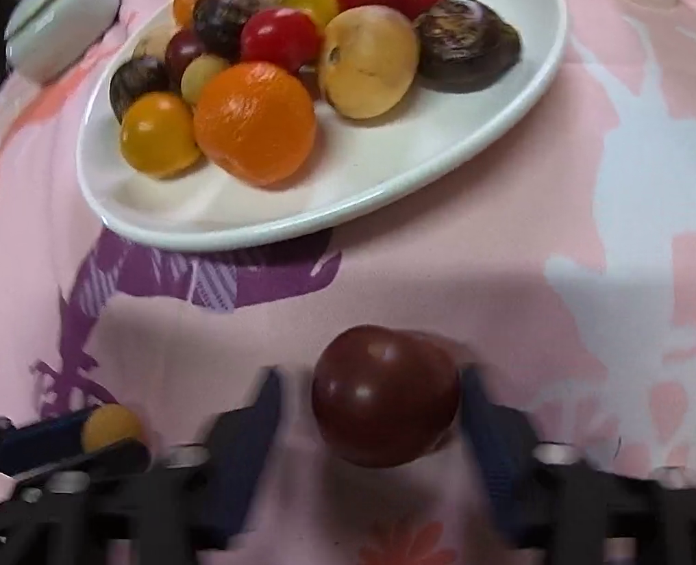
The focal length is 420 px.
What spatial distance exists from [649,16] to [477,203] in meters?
0.166

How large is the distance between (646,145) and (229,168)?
0.164 meters

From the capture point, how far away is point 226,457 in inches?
3.24

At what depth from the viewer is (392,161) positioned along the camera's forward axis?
0.153 metres

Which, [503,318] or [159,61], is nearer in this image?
[503,318]

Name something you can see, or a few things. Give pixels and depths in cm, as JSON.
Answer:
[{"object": "plate", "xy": [447, 151], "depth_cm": 11.4}]

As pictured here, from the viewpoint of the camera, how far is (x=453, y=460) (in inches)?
4.56

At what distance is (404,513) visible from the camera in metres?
0.114

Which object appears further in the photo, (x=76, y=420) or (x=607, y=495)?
(x=76, y=420)

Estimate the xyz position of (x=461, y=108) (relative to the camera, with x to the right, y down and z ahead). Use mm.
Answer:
(45, -69, 154)

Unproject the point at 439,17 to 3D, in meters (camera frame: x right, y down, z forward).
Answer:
(0.036, -0.108, 0.144)

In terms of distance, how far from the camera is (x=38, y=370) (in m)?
0.177

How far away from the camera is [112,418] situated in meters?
0.132

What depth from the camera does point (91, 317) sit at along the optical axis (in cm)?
17.6

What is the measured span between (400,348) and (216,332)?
0.261ft

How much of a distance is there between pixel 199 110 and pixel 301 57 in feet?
0.143

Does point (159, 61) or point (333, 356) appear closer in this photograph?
point (333, 356)

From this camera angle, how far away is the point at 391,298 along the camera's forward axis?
0.140 metres
